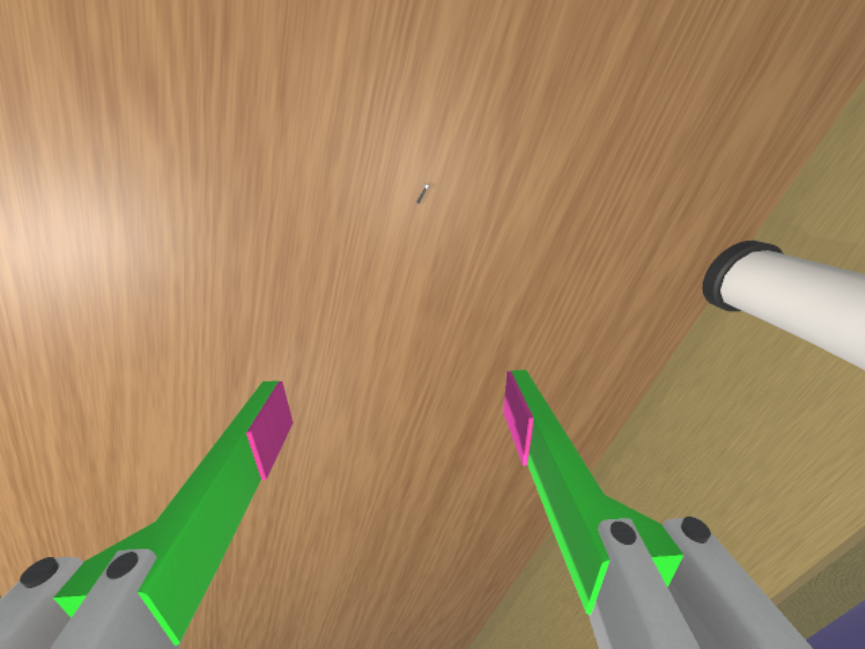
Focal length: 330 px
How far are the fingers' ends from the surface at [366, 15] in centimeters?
34.5
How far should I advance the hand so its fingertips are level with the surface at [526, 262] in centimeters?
28.7
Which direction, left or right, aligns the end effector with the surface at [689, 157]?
right
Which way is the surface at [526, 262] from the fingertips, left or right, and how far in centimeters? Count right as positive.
+14.2
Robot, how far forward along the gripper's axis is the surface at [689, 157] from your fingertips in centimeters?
29.1
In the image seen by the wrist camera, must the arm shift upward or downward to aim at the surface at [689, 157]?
up
